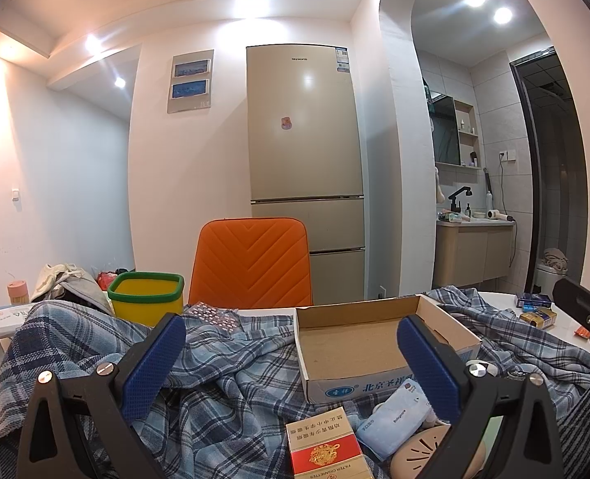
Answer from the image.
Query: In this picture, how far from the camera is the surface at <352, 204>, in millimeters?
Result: about 1130 millimeters
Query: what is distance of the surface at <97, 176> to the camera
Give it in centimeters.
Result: about 237.3 centimeters
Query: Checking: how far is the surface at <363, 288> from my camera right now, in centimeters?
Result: about 119.7 centimeters
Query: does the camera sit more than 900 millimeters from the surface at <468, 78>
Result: yes
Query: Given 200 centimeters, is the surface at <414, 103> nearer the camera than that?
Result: yes
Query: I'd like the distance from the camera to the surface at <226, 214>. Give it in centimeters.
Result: about 157.3 centimeters
